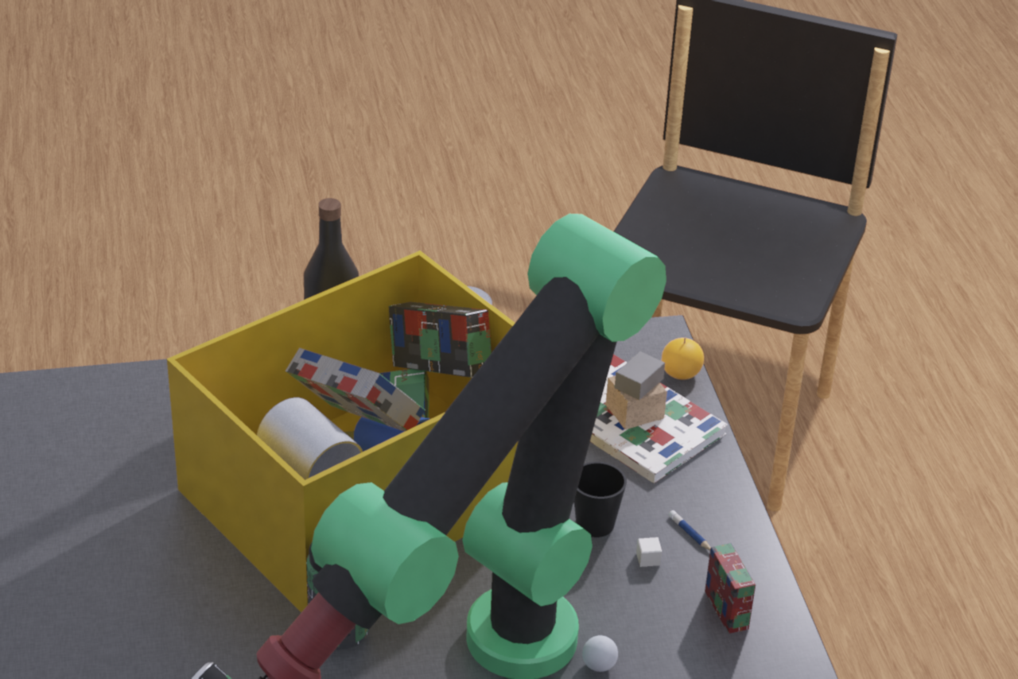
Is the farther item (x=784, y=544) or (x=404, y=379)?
(x=784, y=544)

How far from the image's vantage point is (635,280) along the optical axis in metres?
2.133

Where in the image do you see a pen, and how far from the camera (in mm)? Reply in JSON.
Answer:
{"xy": [689, 529], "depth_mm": 2591}

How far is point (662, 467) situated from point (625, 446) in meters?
0.063

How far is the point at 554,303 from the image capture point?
2.127 meters

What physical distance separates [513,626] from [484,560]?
0.099 m

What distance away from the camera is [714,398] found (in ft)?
9.264

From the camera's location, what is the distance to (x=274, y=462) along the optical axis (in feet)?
7.727

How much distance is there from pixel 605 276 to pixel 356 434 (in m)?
0.579

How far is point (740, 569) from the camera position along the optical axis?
7.992 feet

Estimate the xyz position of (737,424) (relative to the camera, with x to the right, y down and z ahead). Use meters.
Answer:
(0.468, 0.175, 4.071)

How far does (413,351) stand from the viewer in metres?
2.678

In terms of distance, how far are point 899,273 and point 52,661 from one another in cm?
263.4

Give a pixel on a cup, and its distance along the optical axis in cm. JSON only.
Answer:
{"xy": [599, 498], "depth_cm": 253.1}

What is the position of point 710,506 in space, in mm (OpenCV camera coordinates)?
(268, 222, 2643)

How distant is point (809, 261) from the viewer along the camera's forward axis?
373.8cm

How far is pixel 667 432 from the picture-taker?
8.965ft

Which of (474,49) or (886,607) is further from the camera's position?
(474,49)

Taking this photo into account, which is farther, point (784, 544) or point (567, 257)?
point (784, 544)
